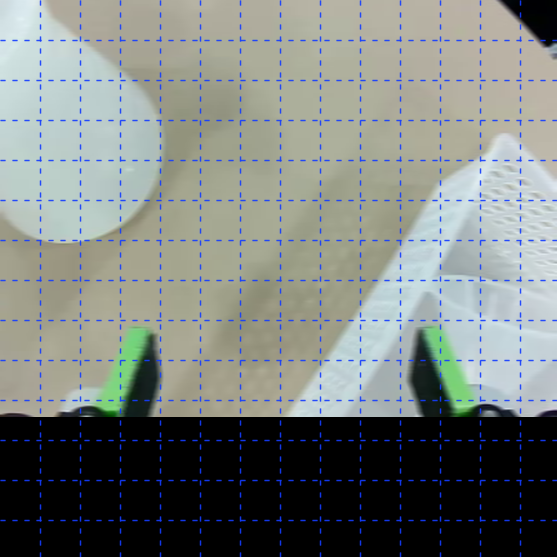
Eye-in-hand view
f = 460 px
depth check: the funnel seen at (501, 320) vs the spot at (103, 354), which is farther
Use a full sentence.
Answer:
Of the funnel seen at (501, 320) and the spot at (103, 354), the one sitting further away is the funnel seen at (501, 320).
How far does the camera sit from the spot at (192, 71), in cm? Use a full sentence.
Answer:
From the lens, the spot at (192, 71) is about 27.0 cm away.
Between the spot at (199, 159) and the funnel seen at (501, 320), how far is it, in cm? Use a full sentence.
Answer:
A straight line from the funnel seen at (501, 320) to the spot at (199, 159) would be 23.0 cm long.
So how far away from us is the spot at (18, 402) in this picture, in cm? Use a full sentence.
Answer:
The spot at (18, 402) is at a depth of 22.5 cm.
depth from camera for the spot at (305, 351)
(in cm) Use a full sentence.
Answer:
The depth of the spot at (305, 351) is 26.1 cm.
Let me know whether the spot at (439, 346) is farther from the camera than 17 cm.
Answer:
no
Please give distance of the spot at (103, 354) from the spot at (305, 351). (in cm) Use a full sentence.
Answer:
A straight line from the spot at (103, 354) to the spot at (305, 351) would be 11.7 cm long.
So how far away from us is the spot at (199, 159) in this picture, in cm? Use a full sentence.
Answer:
The camera sees the spot at (199, 159) at a depth of 26.4 cm.
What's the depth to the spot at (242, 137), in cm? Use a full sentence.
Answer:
The spot at (242, 137) is at a depth of 27.0 cm.
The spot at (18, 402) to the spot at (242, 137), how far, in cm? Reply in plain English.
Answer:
Straight-line distance, the spot at (18, 402) to the spot at (242, 137): 21.0 cm.
